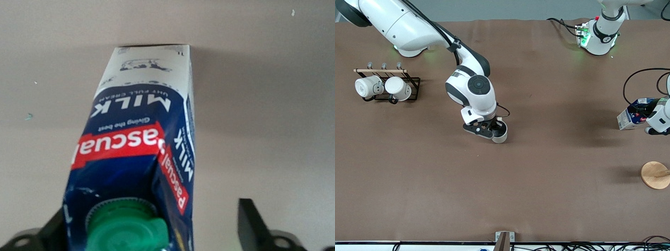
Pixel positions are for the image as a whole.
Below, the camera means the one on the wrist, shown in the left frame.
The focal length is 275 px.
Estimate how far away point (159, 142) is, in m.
0.125
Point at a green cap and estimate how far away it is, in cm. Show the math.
Pixel: (123, 235)
Edges: (87, 233), (167, 233)
Size in the image = 167 - 87 = 80 px
Physical size: about 3.4 cm
Distance = focal length * physical size / size in the image = 275 * 3.4 / 80 = 11.7 cm
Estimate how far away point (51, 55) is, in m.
0.284
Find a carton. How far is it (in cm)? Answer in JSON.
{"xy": [136, 136], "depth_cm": 12.7}
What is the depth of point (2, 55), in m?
0.287
